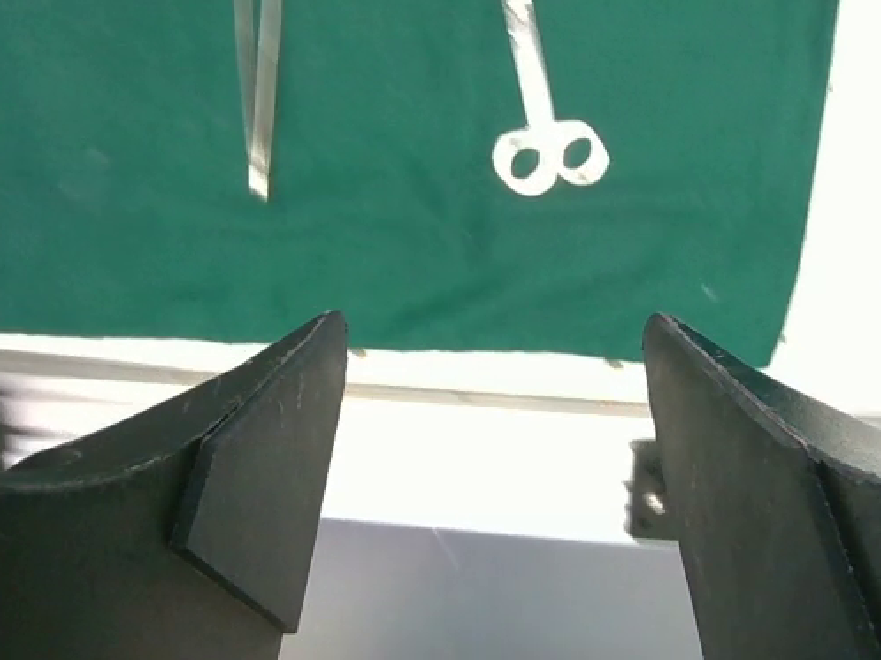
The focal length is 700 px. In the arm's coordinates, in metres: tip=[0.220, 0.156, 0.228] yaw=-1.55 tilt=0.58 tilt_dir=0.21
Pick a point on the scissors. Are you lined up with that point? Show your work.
Scissors: pixel (547, 135)
Where the gripper would land: (551, 156)
Error right in the image ≈ -0.003 m
Error up in the image ≈ 0.011 m
Image right, in the arm's axes = (cos(yaw), sin(yaw)) = (cos(-1.55), sin(-1.55)) = (0.021, -1.000)
Image up, in the arm's axes = (-sin(yaw), cos(yaw)) = (1.000, 0.021)
Move = error right × image right + error up × image up = -0.003 × (0.021, -1.000) + 0.011 × (1.000, 0.021) = (0.011, 0.003) m
Target = tip + move = (0.220, 0.156) + (0.011, 0.003) = (0.231, 0.159) m
Length of the move = √(0.011² + 0.003²) = 0.011 m
Lined up (within 0.02 m)? 0.011 < 0.02, so yes
